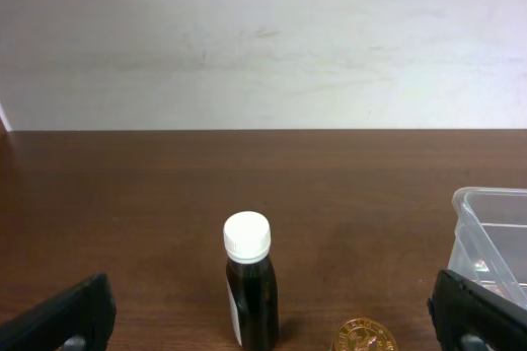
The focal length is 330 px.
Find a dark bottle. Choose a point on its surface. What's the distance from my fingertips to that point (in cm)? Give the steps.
Where the fingertips would meet: pixel (272, 290), depth ≈ 9.5 cm
Dark bottle: pixel (246, 229), depth ≈ 20.8 cm
Ahead = object depth − fingertip depth = 20.8 − 9.5 = 11.3 cm
Right of the fingertips ≈ -1.7 cm
Down from the fingertips ≈ 0.2 cm
Total distance = √(ahead² + right² + down²) = √(11.3² + (-1.7)² + 0.2²) = 11.4 cm
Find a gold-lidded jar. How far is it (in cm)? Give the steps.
Location: (363, 338)
Edge pixels: (334, 336), (391, 336)
Size in pixels = 391 − 334 = 57 px
Physical size ≈ 3.6 cm
Distance = focal length × physical size ÷ size in pixels = 330 × 3.6 ÷ 57 = 20.8 cm
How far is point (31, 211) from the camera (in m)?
0.416
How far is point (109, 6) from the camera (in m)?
0.528
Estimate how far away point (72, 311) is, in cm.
7.6
